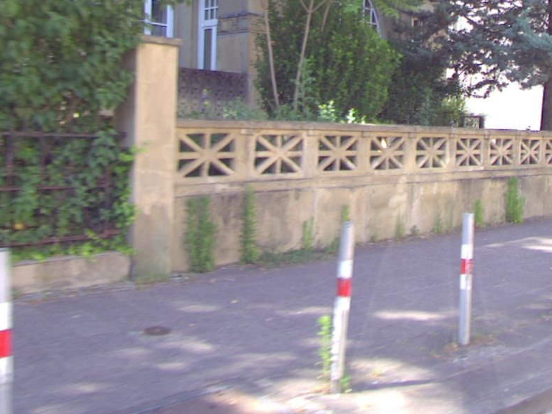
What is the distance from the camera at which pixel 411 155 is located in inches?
403

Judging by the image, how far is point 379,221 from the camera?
27.6 feet

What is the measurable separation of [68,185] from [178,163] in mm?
1073

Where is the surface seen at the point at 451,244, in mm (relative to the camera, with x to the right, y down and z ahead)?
(2122, 434, 8421)

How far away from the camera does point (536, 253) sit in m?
8.03

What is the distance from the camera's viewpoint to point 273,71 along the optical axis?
10244 mm

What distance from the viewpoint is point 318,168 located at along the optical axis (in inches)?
302

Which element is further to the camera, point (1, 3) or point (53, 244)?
point (53, 244)

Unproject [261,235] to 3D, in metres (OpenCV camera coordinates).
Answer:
(-0.14, 0.27, 7.12)

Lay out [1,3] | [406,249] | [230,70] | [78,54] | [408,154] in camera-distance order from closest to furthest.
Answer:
[1,3]
[78,54]
[406,249]
[408,154]
[230,70]

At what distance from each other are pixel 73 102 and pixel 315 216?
2876 millimetres

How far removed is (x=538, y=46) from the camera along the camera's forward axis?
1088 cm

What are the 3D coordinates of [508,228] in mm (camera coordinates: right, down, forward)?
(3316, 292, 9859)

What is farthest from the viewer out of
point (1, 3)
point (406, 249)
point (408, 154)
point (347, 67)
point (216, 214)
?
point (347, 67)

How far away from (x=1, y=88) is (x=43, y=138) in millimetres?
567

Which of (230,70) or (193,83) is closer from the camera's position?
(193,83)

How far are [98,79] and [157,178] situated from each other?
0.99m

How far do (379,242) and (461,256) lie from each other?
1041mm

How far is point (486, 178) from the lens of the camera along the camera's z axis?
395 inches

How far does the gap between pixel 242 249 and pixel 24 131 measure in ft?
7.87

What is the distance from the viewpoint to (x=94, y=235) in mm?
5962

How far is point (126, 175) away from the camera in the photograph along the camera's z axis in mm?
6130

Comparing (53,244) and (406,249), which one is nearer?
(53,244)
